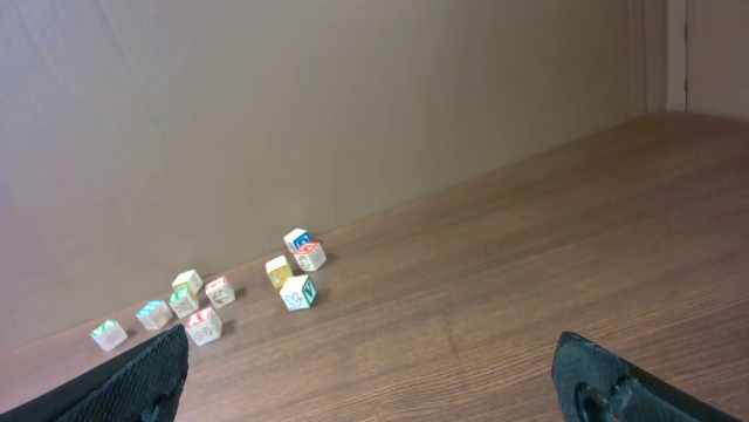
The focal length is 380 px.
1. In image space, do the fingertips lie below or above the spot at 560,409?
above
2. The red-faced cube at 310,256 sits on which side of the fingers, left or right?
left
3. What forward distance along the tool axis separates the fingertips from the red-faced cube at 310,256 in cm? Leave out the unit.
38.6
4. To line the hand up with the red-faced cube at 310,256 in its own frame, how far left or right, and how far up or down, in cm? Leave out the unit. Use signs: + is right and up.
-8.7, -20.9
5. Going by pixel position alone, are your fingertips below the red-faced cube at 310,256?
yes
